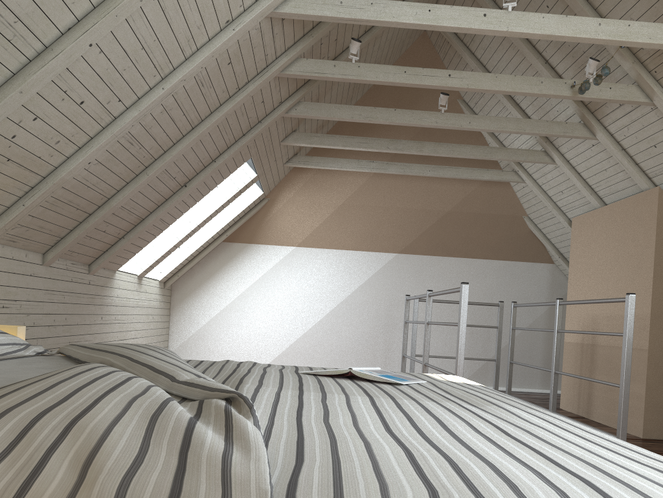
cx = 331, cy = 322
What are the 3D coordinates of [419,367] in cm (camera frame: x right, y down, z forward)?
(88, 45, 566)

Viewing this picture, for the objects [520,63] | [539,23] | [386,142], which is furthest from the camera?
[386,142]

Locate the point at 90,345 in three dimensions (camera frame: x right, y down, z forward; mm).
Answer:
(-716, 68, 1690)

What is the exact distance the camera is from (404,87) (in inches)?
185

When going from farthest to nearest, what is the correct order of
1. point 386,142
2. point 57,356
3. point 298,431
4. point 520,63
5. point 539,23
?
point 386,142 > point 520,63 > point 539,23 > point 57,356 > point 298,431

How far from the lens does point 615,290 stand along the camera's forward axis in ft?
12.8

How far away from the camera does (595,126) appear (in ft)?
11.7

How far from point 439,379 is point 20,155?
165 centimetres

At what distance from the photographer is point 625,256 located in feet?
12.5

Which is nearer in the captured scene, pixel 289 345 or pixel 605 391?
pixel 605 391

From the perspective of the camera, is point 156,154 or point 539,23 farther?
point 156,154

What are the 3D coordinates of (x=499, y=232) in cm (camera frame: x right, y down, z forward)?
(162, -87, 550)

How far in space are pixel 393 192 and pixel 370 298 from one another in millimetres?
1048

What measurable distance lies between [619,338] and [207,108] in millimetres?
2962

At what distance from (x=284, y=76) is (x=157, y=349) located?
2036 millimetres

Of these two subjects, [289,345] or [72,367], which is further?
[289,345]

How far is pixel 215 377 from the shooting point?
1.36 meters

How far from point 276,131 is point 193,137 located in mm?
1111

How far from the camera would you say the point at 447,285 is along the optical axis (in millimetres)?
5665

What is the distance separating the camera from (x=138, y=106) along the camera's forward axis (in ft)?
7.48

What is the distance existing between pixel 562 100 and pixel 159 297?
141 inches

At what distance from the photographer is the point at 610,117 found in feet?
11.4

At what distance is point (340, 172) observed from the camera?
5134 mm
